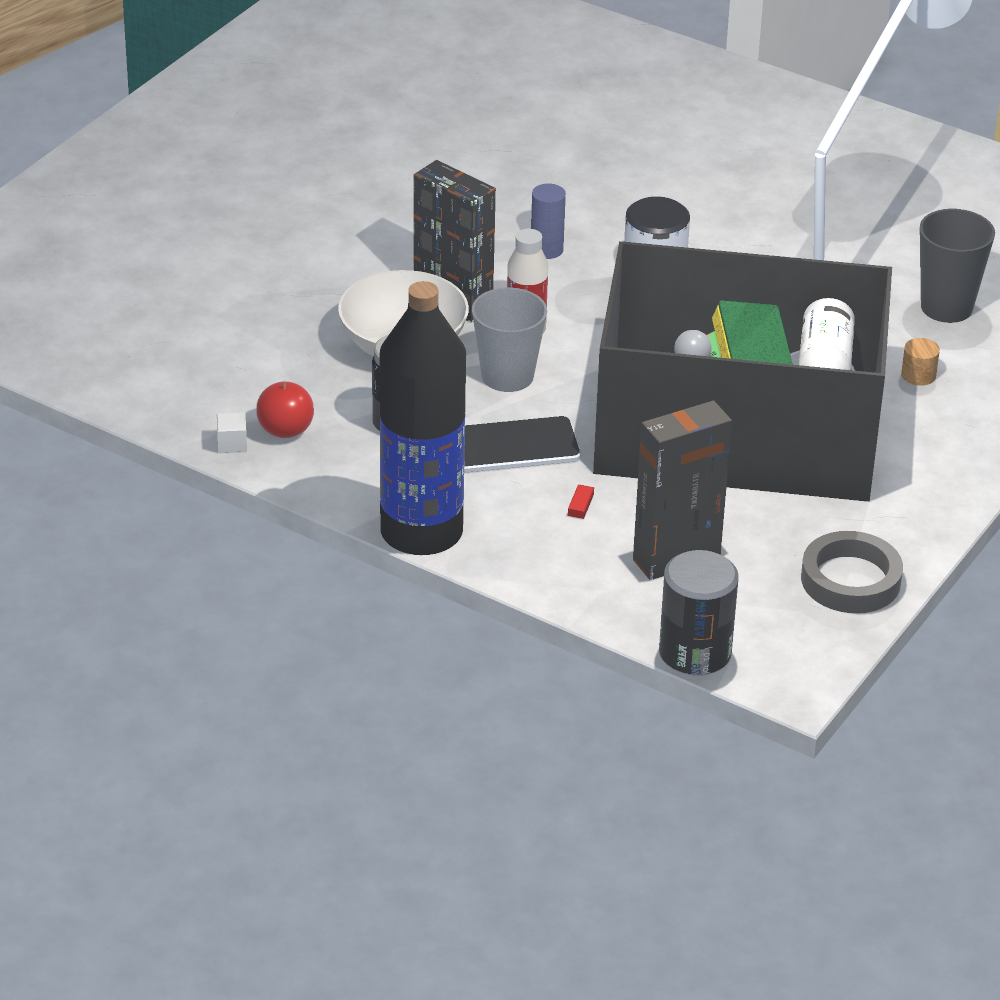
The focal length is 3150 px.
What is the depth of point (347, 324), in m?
3.537
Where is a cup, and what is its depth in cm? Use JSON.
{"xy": [953, 262], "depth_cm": 358.8}
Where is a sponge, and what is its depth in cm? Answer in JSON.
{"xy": [751, 332], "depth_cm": 339.7}
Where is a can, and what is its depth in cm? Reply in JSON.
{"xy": [698, 612], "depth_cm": 311.9}
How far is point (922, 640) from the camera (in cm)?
447.1
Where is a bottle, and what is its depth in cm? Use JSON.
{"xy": [422, 428], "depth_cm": 320.6}
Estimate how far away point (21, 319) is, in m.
3.621
